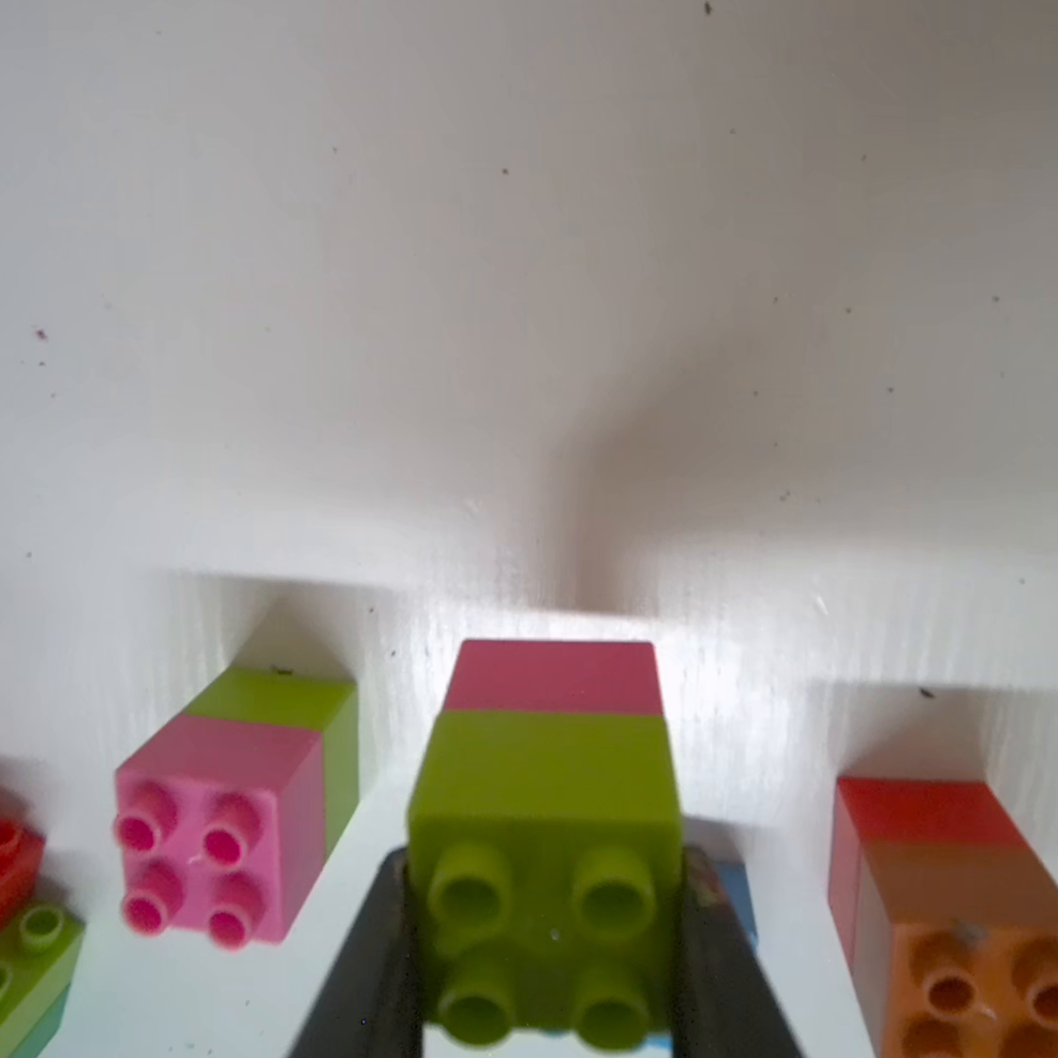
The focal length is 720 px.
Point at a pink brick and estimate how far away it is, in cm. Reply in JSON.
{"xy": [553, 675], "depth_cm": 11.0}
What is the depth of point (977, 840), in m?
0.139
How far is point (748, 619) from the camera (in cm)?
15.0
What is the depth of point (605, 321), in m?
0.139
